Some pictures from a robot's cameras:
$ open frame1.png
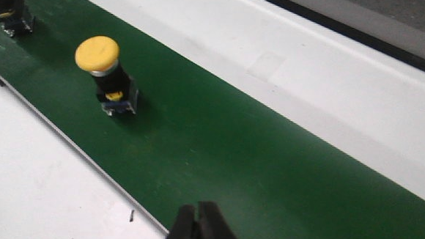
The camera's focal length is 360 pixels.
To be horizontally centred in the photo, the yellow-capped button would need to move right.
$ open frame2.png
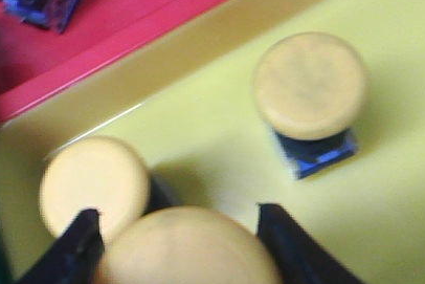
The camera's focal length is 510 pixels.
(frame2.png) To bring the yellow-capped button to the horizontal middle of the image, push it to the left.
